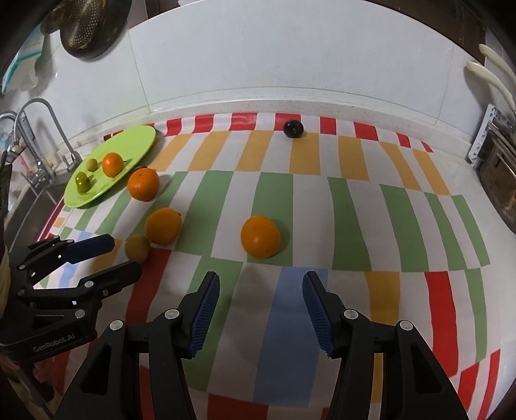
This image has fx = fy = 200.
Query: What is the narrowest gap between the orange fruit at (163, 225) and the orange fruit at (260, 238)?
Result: Roughly 5.7 cm.
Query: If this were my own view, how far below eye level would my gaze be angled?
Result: Roughly 49 degrees.
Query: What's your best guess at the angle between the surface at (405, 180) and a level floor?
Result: Roughly 0 degrees.
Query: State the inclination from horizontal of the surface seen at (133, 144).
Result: Roughly 14 degrees.
